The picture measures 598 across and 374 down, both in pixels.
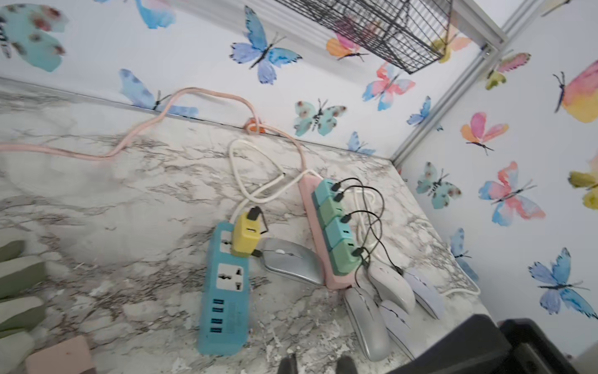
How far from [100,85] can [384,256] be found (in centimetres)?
59.9

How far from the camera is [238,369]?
1.041 feet

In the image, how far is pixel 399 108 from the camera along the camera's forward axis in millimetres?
808

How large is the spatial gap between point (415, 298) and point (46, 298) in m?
0.556

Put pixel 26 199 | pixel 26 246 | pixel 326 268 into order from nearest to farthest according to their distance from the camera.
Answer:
pixel 26 246
pixel 26 199
pixel 326 268

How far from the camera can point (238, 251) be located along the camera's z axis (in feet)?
1.212

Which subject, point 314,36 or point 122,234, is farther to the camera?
point 314,36

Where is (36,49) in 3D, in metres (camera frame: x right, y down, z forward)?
(-0.377, -0.184, 0.434)

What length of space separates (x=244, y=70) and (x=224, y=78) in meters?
0.040

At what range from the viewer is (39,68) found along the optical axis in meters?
0.450

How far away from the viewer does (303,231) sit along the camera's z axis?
515 millimetres

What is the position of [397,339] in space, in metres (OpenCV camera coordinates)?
(0.163, 0.234, 0.439)

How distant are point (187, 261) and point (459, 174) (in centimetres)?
76.2

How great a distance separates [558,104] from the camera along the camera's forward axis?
0.637 meters

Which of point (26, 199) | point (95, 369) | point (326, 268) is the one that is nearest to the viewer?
point (95, 369)

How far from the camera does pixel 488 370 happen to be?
12.6 cm

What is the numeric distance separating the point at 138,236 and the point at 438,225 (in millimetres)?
799

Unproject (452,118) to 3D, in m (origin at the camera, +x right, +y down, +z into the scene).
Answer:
(0.459, -0.189, 0.839)

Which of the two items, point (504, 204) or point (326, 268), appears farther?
point (504, 204)

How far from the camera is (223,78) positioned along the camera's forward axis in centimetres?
56.3

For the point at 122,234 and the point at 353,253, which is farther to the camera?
the point at 353,253

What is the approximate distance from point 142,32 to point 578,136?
87.5 cm

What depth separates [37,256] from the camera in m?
0.292
